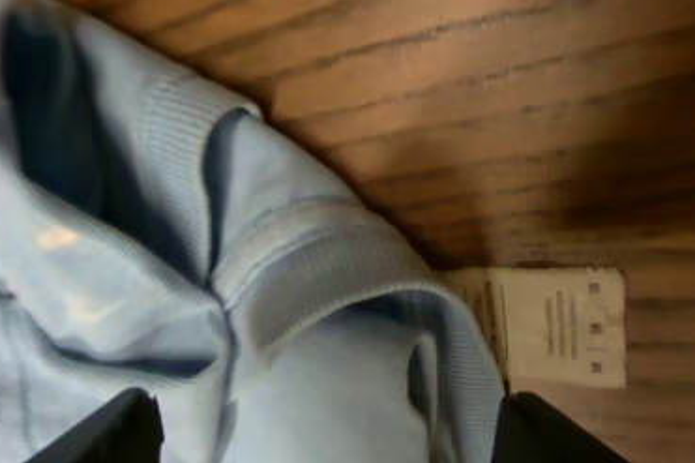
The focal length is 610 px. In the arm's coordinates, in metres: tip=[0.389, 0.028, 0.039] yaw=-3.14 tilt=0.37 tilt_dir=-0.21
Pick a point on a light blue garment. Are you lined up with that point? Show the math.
Light blue garment: pixel (62, 237)
Where the gripper would land: (379, 328)
Gap right in the image ≈ -0.067 m
Gap up in the image ≈ 0.014 m
Image right, in the arm's axes = (cos(yaw), sin(yaw)) = (cos(-3.14), sin(-3.14)) = (-1.000, -0.002)
Image up, in the arm's axes = (-sin(yaw), cos(yaw)) = (0.002, -1.000)
Move = gap right * image right + gap up * image up = -0.067 * (-1.000, -0.002) + 0.014 * (0.002, -1.000) = (0.067, -0.014) m
Goal = tip + move = (0.389, 0.028) + (0.067, -0.014) = (0.456, 0.014) m
Distance to move = sqrt(0.067^2 + (-0.014)^2) = 0.068 m
Lined up (within 0.02 m)? 0.068 >= 0.02, so no
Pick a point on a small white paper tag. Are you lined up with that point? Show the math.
Small white paper tag: pixel (549, 312)
Where the gripper would land: (379, 328)
Gap right in the image ≈ 0.031 m
Gap up in the image ≈ 0.002 m
Image right, in the arm's axes = (cos(yaw), sin(yaw)) = (cos(-3.14), sin(-3.14)) = (-1.000, -0.002)
Image up, in the arm's axes = (-sin(yaw), cos(yaw)) = (0.002, -1.000)
Move = gap right * image right + gap up * image up = 0.031 * (-1.000, -0.002) + 0.002 * (0.002, -1.000) = (-0.031, -0.002) m
Goal = tip + move = (0.389, 0.028) + (-0.031, -0.002) = (0.358, 0.026) m
Distance to move = sqrt((-0.031)^2 + (-0.002)^2) = 0.031 m
Lined up (within 0.02 m)? 0.031 >= 0.02, so no
